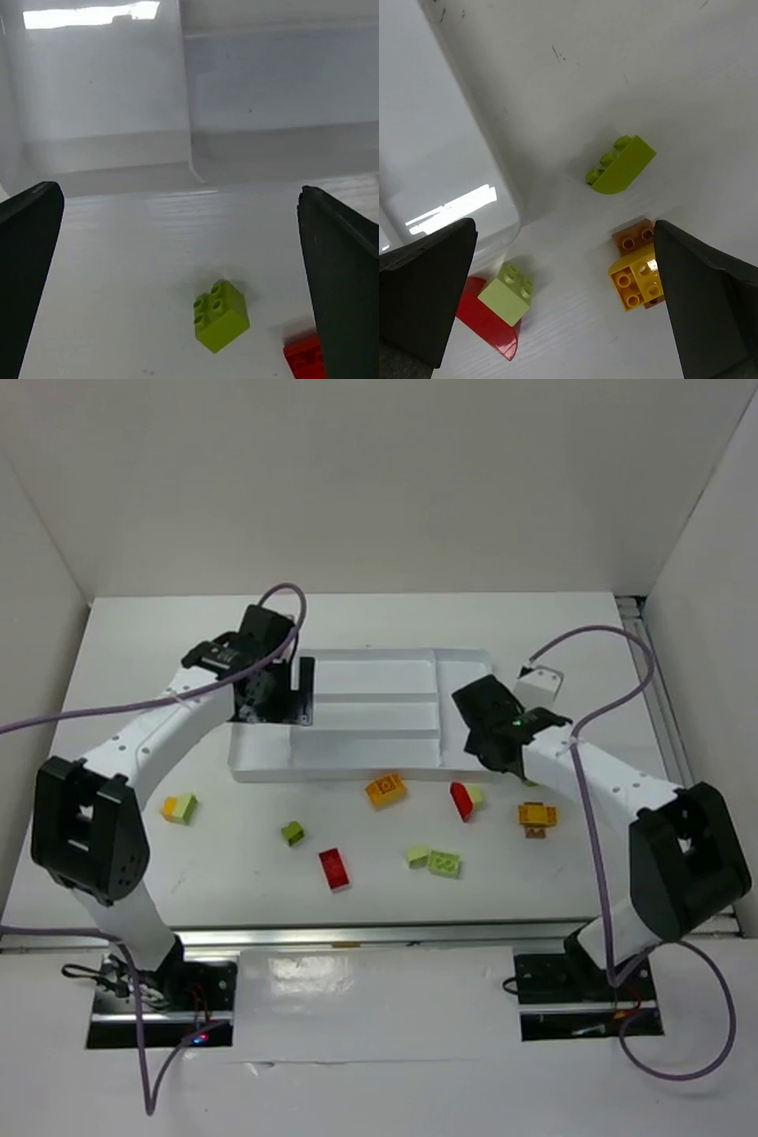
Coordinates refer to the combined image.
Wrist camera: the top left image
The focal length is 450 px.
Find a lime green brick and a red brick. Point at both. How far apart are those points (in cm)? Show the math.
Lime green brick: pixel (221, 314), depth: about 28.6 cm
Red brick: pixel (310, 370), depth: about 31.5 cm
Difference across the image: about 8.2 cm
Depth difference = 31.5 - 28.6 = 2.9 cm
Distance = sqrt(difference across the image^2 + depth difference^2) = sqrt(8.2^2 + 2.9^2) = 8.7 cm
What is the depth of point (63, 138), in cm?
27.4
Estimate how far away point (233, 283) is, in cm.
31.1
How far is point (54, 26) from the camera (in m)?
0.252
